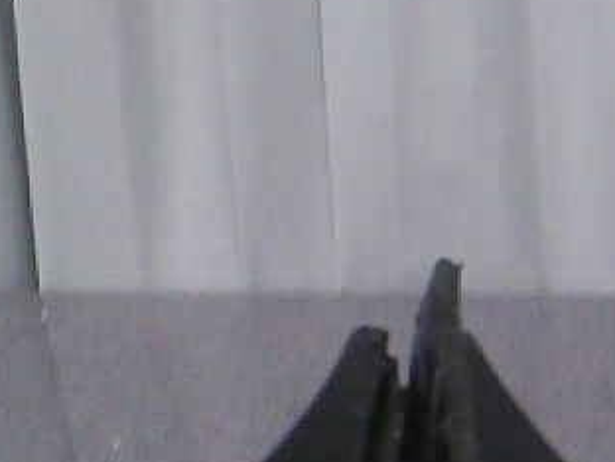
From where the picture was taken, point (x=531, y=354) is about 27.4 inches away.
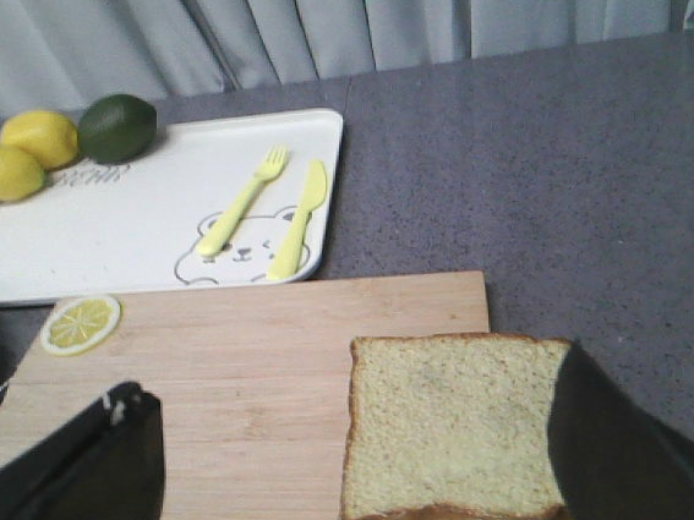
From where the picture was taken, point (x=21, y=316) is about 19.4 inches away.
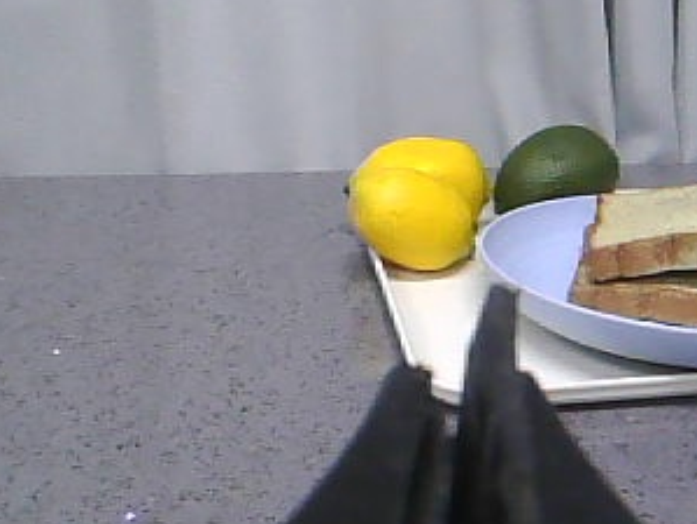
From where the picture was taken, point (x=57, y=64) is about 31.5 inches away.
